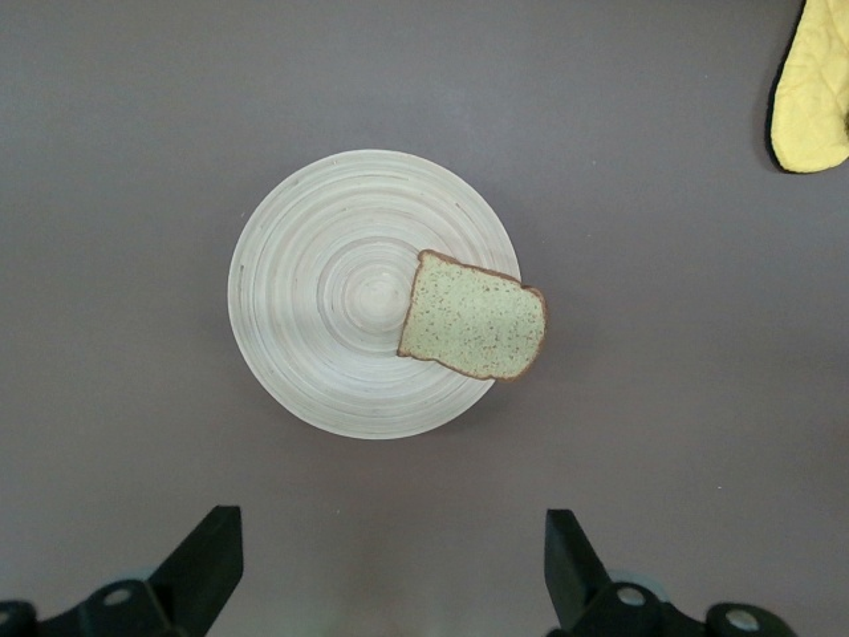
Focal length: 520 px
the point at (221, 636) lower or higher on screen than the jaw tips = Lower.
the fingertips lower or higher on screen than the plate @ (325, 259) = Lower.
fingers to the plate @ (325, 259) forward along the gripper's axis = 38.6 cm.
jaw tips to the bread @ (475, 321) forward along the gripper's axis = 35.9 cm.
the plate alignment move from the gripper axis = 9.8 cm left, then 9.7 cm up.
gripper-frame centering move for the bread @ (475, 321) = 5.7 cm right, then 3.3 cm up.
